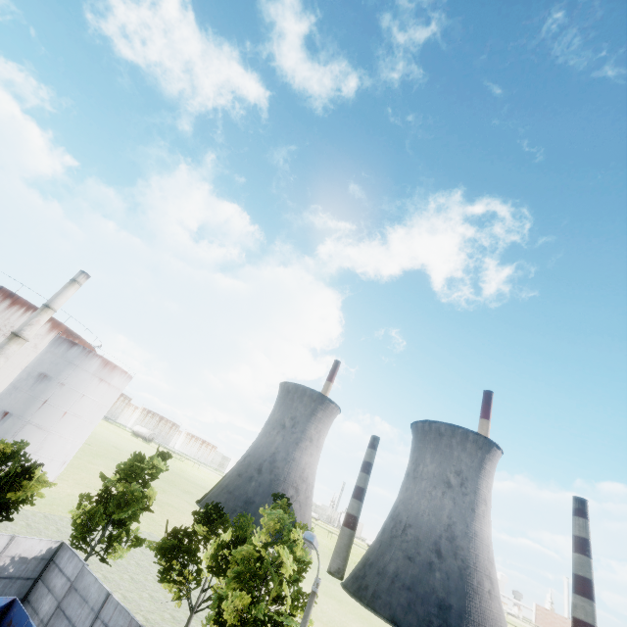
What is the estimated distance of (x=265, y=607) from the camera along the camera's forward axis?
14.1 m

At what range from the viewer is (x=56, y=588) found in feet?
57.4

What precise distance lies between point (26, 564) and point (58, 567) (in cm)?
155

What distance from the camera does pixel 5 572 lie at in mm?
16859

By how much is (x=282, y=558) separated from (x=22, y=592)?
15029 mm

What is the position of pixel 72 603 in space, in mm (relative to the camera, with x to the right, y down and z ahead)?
(-12671, 15303, 16516)

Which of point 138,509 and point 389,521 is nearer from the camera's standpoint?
point 138,509

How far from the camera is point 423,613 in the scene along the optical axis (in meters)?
60.2

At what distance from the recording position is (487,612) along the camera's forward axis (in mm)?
62312

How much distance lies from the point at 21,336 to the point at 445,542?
86740 millimetres

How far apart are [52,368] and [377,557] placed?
252ft

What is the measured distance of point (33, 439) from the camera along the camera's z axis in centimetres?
4166

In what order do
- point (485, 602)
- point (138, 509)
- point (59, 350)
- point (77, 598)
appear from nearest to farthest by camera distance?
point (77, 598)
point (138, 509)
point (59, 350)
point (485, 602)

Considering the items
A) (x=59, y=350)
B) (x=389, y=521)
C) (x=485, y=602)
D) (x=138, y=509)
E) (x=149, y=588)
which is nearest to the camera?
(x=138, y=509)

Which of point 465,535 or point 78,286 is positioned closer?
point 78,286

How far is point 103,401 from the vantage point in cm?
4862

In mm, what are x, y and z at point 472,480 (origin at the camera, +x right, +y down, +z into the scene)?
(39546, 41493, 77875)

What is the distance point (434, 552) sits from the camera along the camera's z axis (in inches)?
2685

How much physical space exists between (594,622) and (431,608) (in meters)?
33.9

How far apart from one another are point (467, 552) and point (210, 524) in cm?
7271

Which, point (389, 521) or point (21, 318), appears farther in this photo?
point (389, 521)

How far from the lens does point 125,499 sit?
72.5ft

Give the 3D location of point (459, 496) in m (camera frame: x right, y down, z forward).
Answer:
(35.30, 44.04, 75.56)
